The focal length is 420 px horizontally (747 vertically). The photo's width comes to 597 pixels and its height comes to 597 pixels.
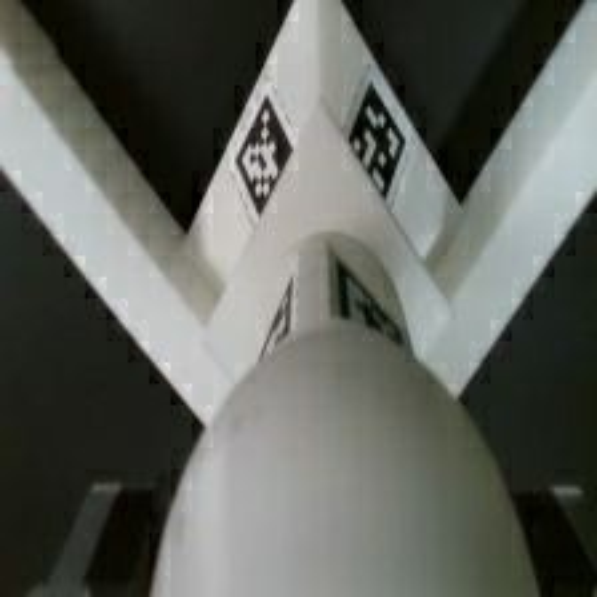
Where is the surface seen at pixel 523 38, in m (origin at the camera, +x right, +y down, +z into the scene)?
(0.090, -0.059, 0.172)

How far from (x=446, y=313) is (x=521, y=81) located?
0.275ft

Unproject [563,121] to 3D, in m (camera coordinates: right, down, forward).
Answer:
(0.092, -0.034, 0.149)

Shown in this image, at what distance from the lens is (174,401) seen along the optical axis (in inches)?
8.33

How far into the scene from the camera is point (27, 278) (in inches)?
7.80

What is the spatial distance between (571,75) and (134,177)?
0.174 m

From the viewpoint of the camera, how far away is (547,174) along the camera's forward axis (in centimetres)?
15.2

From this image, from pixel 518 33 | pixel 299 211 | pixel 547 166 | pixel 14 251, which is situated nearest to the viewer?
pixel 299 211

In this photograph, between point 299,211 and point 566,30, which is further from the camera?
point 566,30

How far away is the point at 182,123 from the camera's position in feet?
0.595

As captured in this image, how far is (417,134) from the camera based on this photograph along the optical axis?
181mm

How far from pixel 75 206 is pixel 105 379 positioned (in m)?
0.068

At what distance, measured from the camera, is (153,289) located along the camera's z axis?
165mm

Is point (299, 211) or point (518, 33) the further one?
point (518, 33)

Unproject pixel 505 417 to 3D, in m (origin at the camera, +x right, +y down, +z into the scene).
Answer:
(0.101, 0.035, 0.211)

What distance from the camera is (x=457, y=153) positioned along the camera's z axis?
0.599ft

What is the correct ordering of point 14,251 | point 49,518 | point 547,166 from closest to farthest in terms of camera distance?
point 547,166 → point 14,251 → point 49,518

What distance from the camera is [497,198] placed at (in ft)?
0.543

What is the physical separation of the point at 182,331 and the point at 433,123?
4.54 inches

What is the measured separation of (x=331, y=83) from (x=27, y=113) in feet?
0.361

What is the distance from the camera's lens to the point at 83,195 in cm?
15.7

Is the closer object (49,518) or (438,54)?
(438,54)

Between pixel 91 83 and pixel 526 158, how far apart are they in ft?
0.575
